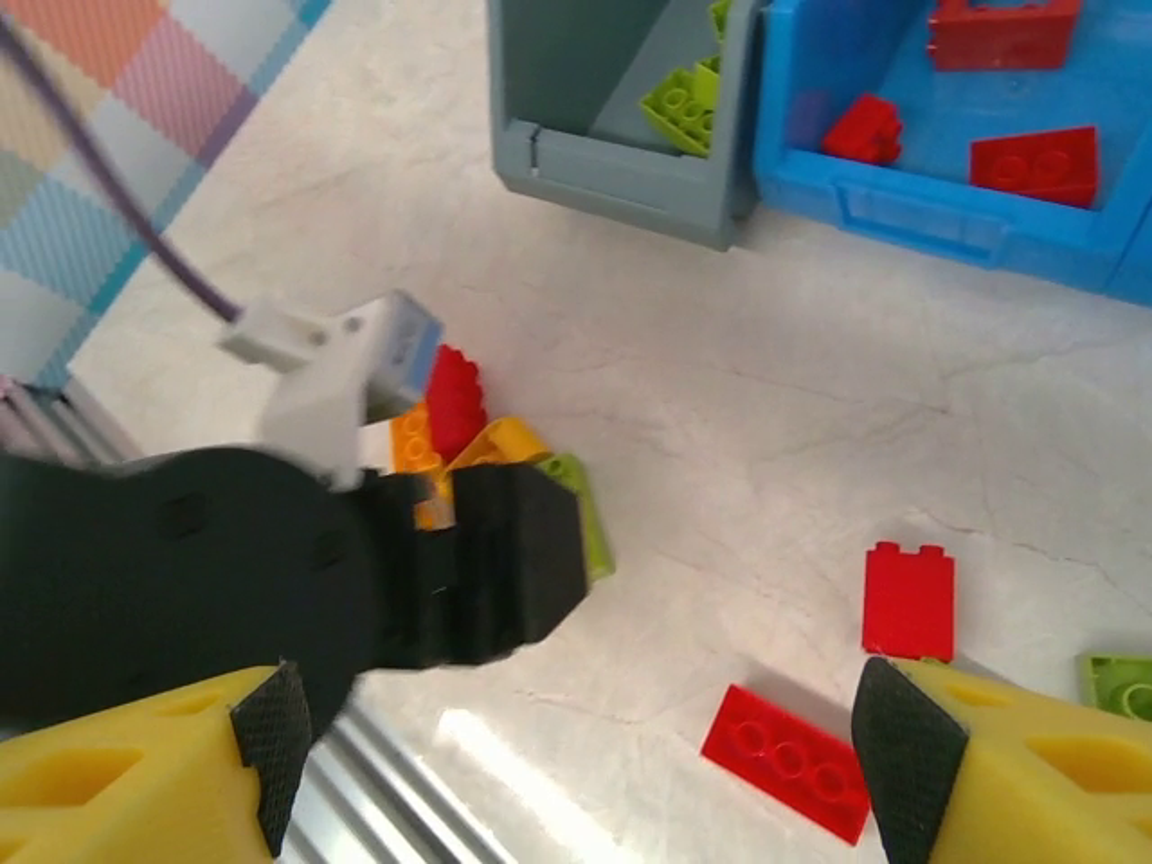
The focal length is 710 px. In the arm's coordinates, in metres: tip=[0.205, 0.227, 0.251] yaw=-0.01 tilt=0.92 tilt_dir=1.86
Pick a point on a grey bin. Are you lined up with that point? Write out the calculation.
Grey bin: at (612, 171)
Spot straight below the gripper: (780, 725)
Gap right in the image ~ -0.046 m
Gap up in the image ~ 0.266 m
Image right, in the arm's axes = (cos(yaw), sin(yaw)) = (cos(-0.01), sin(-0.01)) = (1.000, -0.010)
Image up, in the arm's axes = (-sin(yaw), cos(yaw)) = (0.010, 1.000)
Move = gap right * image right + gap up * image up = -0.046 * (1.000, -0.010) + 0.266 * (0.010, 1.000) = (-0.043, 0.266) m
New position = tip + move = (0.205, 0.227) + (-0.043, 0.266) = (0.162, 0.493) m
Distance to move = sqrt((-0.043)**2 + 0.266**2) = 0.269 m
Lined up (within 0.02 m)? 0.269 >= 0.02, so no
